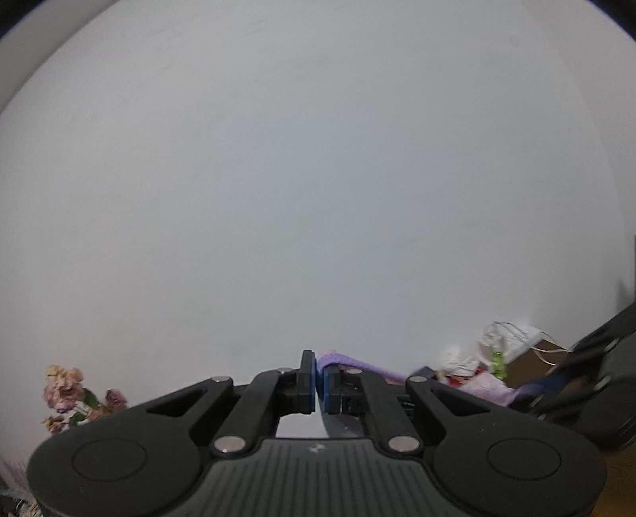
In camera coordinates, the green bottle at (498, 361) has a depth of 67 cm.
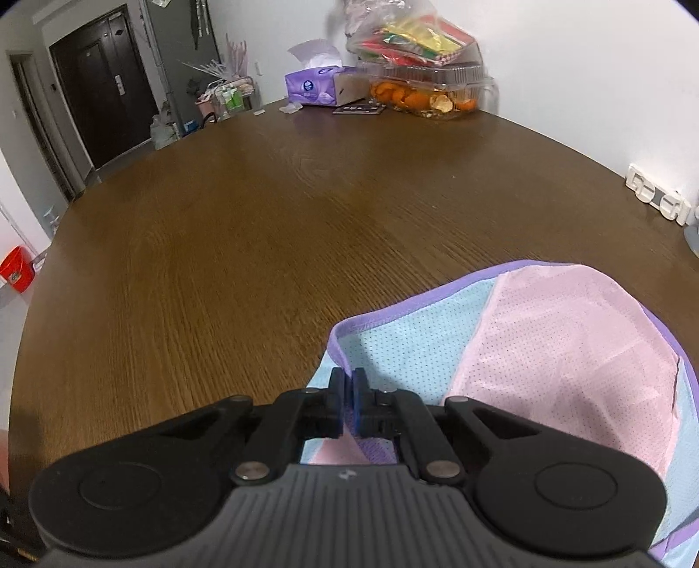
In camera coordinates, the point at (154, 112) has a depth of 306 cm.
